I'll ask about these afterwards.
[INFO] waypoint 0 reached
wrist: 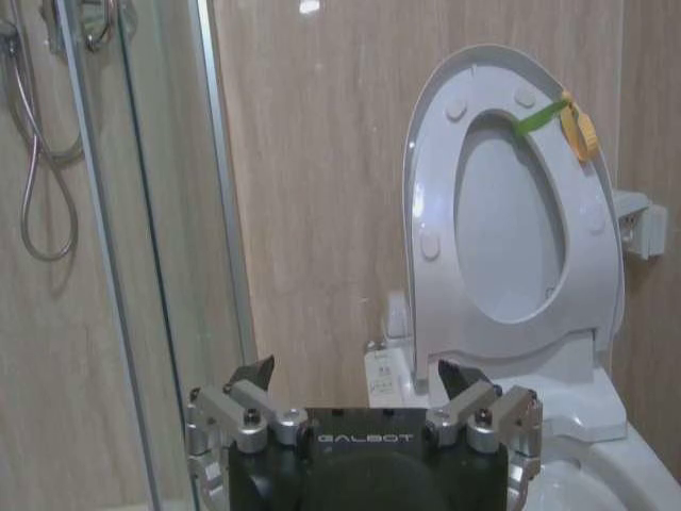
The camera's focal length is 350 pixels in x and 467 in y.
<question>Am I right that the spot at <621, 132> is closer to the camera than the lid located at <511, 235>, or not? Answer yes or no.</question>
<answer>No</answer>
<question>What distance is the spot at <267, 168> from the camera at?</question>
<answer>95.5 cm</answer>
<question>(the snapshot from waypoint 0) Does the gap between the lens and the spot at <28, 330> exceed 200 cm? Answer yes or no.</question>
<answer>No</answer>
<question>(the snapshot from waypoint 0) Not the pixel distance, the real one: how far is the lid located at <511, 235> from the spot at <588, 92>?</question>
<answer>52.5 cm</answer>
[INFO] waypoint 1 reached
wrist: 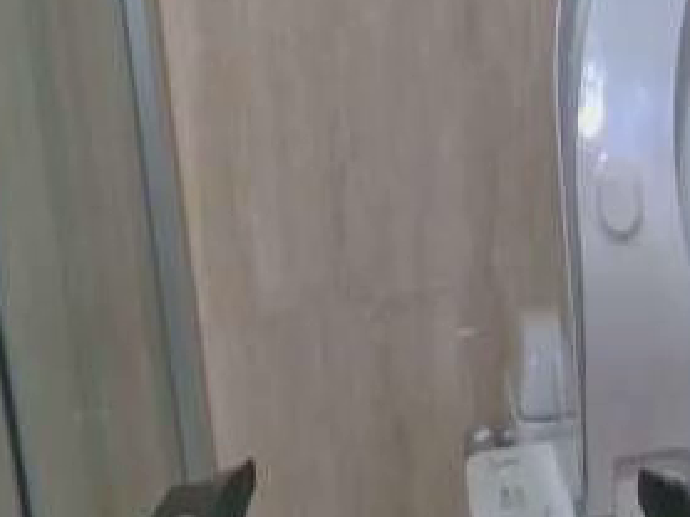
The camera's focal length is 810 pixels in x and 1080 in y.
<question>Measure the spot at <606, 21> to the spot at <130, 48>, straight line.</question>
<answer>55.7 cm</answer>
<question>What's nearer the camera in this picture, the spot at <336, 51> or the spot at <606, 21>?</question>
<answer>The spot at <606, 21></answer>
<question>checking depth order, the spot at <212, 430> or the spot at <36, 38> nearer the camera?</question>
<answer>The spot at <36, 38></answer>
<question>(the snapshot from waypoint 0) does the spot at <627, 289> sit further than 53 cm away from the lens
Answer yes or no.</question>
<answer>Yes</answer>
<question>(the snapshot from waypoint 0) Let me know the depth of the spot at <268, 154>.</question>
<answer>94.9 cm</answer>
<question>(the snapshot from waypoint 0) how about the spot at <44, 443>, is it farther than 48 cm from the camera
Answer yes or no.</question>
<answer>Yes</answer>
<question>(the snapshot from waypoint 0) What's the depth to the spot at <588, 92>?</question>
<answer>94.2 cm</answer>
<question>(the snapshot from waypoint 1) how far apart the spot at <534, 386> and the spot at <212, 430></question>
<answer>43.3 cm</answer>
